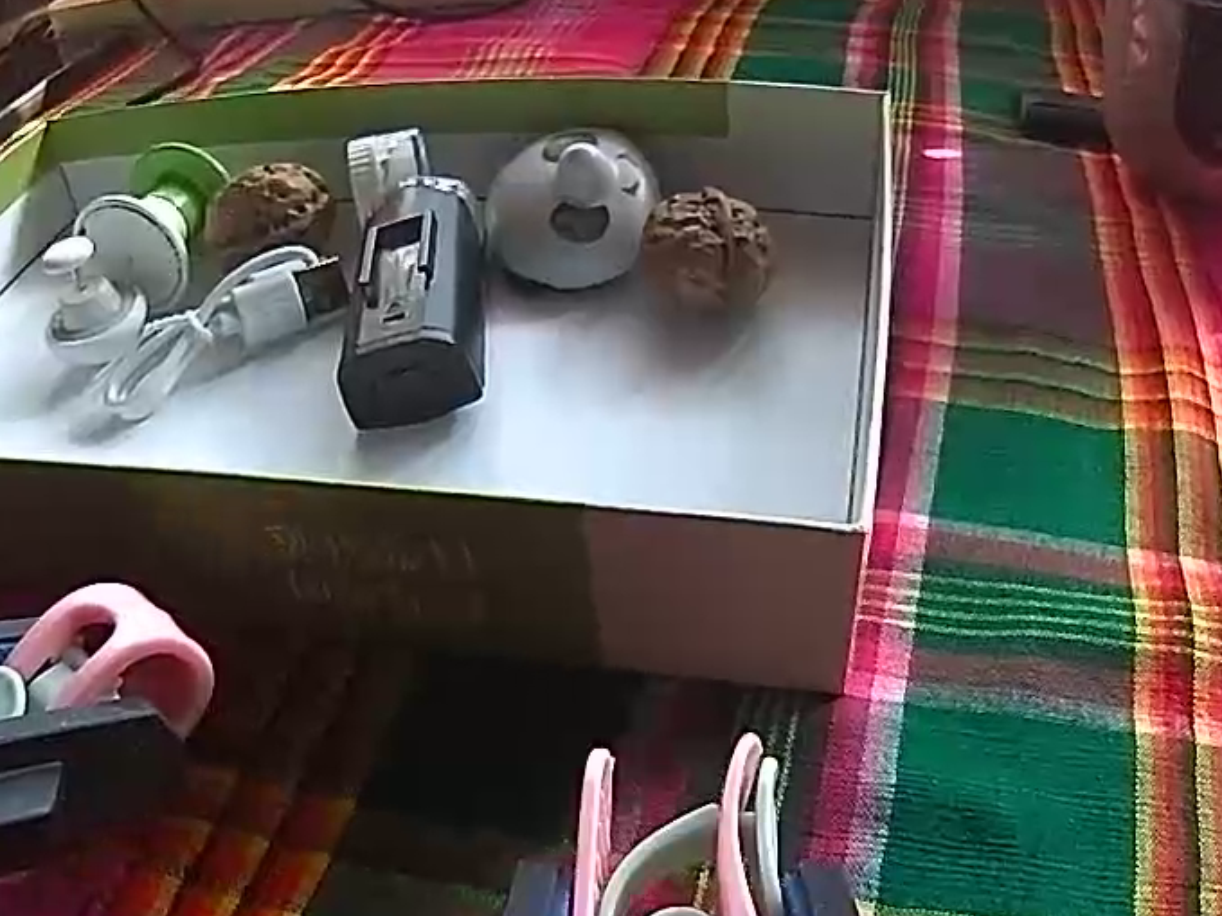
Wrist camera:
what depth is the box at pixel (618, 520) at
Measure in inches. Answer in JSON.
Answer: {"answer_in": 5.8}
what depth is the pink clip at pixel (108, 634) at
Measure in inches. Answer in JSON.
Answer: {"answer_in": 5.6}
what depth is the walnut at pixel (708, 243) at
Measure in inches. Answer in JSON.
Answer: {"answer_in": 8.5}
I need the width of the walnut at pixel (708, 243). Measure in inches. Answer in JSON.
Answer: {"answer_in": 1.0}
